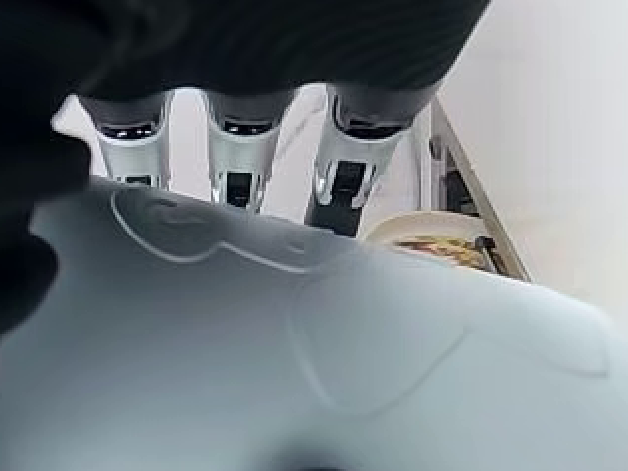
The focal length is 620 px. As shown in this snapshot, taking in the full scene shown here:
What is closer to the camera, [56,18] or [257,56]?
[56,18]

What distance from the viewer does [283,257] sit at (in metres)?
0.10

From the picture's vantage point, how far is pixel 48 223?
8.8 centimetres

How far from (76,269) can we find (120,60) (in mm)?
30

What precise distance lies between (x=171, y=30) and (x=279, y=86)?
0.03m

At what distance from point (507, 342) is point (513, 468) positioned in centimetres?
2.0

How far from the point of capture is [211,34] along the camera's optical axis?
8.2 centimetres

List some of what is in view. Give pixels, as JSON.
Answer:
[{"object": "cup", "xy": [326, 424]}]

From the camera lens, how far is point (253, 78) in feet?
0.31

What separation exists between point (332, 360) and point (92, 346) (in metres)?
0.04

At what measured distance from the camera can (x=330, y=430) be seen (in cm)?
9.1

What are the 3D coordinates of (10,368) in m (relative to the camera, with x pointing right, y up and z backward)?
(-0.041, -0.018, -0.079)

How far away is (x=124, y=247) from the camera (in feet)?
0.30

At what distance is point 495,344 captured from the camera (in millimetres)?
107

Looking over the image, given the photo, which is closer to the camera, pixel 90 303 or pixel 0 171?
pixel 0 171

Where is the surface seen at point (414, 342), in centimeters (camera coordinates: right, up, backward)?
(1.5, -1.7, -10.0)

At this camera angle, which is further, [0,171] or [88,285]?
[88,285]

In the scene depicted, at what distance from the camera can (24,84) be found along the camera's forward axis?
54mm
